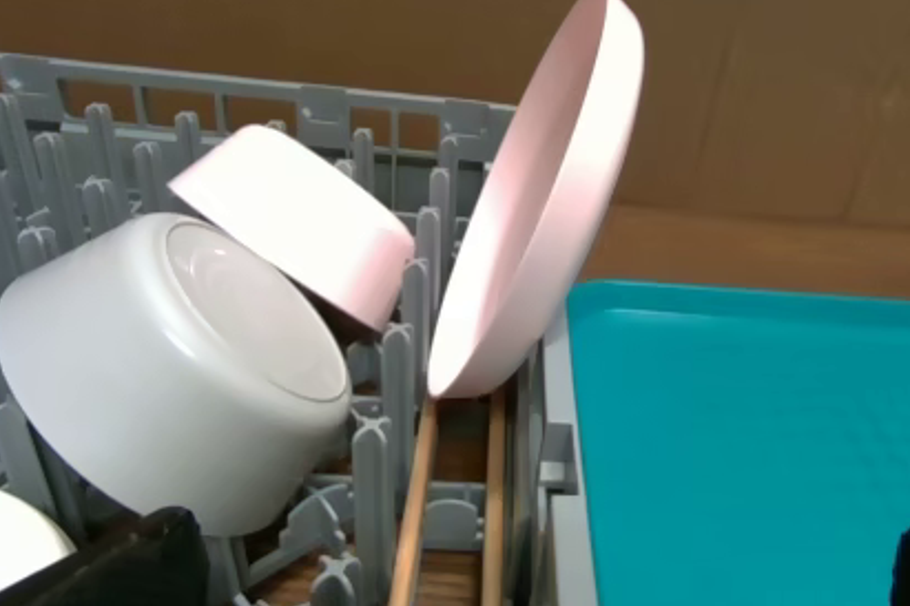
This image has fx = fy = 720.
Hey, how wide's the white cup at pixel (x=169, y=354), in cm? 10.1 centimeters
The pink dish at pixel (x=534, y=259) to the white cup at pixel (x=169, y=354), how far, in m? 0.108 meters
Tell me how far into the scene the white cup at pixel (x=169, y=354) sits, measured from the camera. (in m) 0.201 meters
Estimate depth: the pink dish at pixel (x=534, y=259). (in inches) 8.8 inches
